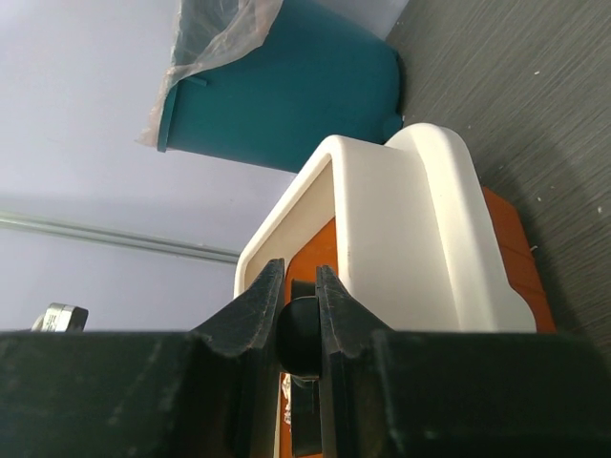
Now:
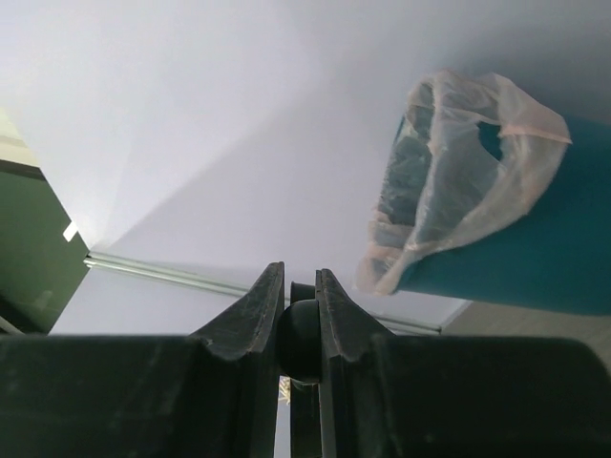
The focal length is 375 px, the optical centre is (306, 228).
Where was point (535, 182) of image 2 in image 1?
[265, 14]
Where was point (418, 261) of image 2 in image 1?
[176, 88]
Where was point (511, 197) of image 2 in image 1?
[247, 26]
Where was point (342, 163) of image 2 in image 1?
[138, 56]
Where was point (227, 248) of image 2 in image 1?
[13, 164]
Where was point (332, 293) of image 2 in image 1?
on the gripper
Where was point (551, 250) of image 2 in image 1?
[290, 92]
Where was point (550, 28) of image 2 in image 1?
out of view
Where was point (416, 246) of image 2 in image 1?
[173, 69]
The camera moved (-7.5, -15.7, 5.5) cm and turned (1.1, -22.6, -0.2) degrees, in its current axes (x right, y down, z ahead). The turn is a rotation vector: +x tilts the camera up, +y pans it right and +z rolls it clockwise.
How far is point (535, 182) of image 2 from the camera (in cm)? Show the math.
In image 1: (265, 14)
Lens distortion: small
Without the rotation = (265, 14) rotated by (-1.1, 22.6, 0.2) degrees = (416, 16)
Disparity in y = 16 - 182 = -166 px
Pixels from centre = 16 - 228 = -212 px
Depth = (focal length · move down - pixels from centre · move ahead) / disparity = (375 · (-15.7) - (-212) · 5.5) / (-166) = (-5887.5 - (-1166)) / (-166) = -4721.5 / (-166) = 28.4 cm
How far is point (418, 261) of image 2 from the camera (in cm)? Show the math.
In image 1: (176, 88)
Lens distortion: small
Without the rotation = (176, 88) rotated by (-1.1, 22.6, 0.2) degrees = (330, 103)
Disparity in y = 103 - 261 = -158 px
Pixels from centre = 103 - 228 = -125 px
Depth = (focal length · move down - pixels from centre · move ahead) / disparity = (375 · (-15.7) - (-125) · 5.5) / (-158) = (-5887.5 - (-687.5)) / (-158) = -5200 / (-158) = 32.9 cm
